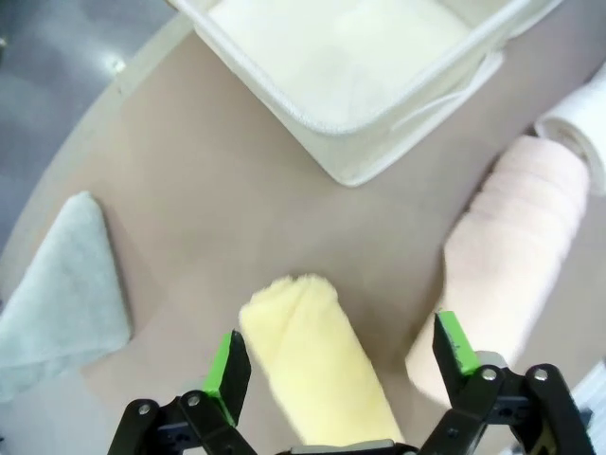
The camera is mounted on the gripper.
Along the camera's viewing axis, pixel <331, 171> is 0.284 m out.
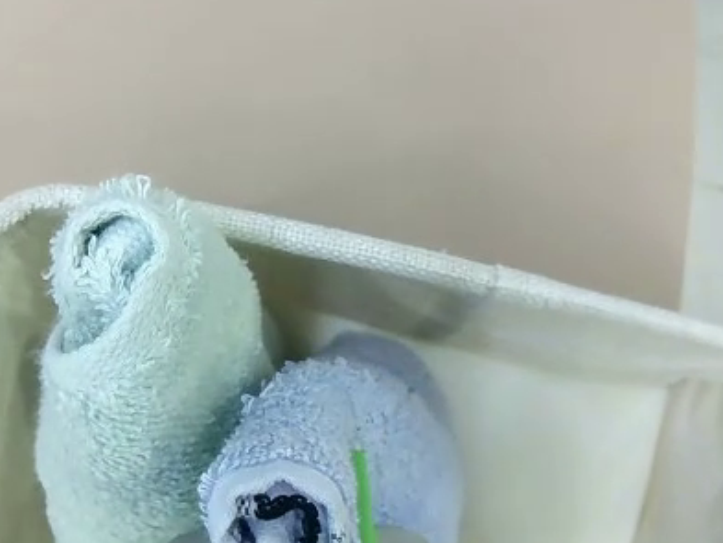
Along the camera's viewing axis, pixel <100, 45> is 0.302 m out.
